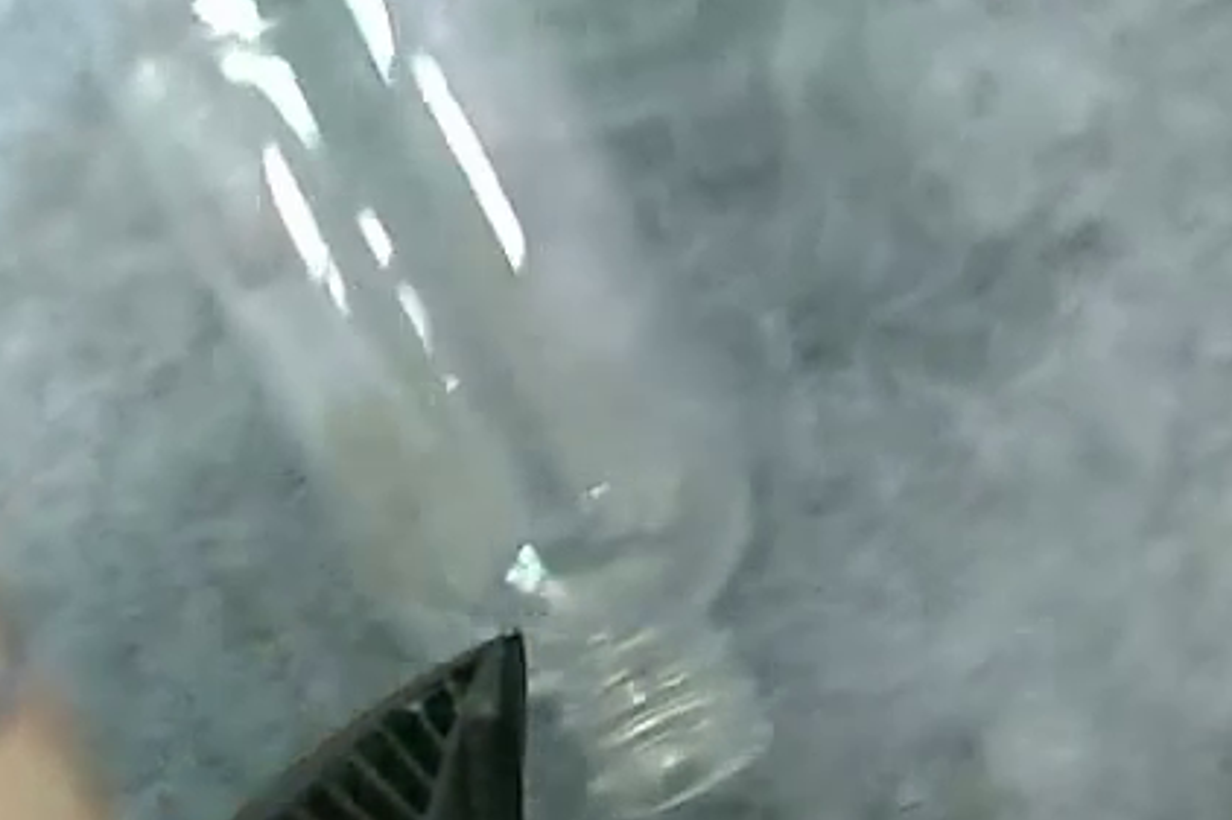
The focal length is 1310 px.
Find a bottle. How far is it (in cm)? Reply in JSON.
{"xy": [416, 255], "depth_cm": 15.6}
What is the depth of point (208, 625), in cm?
15.4
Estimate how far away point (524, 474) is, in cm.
15.5
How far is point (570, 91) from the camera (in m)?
0.156
